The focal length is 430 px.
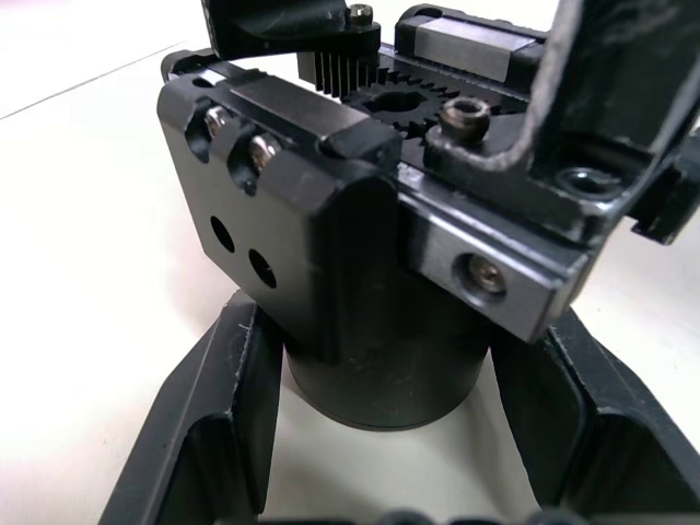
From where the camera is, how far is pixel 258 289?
0.063 m

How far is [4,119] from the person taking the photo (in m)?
0.191

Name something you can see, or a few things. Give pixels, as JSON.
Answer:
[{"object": "hex screw", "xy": [466, 115]}]

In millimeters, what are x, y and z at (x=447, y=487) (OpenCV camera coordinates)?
(19, 43, 82)

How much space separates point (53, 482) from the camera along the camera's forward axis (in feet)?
0.269

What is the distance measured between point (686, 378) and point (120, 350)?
0.132 m

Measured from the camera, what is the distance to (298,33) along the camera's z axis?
0.076 metres

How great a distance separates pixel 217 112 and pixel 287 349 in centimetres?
4.4

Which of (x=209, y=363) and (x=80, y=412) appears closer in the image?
(x=209, y=363)

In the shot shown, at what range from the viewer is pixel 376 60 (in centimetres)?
7.4

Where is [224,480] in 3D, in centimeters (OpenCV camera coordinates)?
(-1.8, 3.1, 6.1)

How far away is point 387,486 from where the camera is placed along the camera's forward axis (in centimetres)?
8.2

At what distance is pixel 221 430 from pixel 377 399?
3.1 cm

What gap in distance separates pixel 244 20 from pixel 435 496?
3.62 inches

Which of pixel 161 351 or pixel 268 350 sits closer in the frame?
pixel 268 350

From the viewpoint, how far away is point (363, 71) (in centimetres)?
7.4

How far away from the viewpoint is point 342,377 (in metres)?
0.076
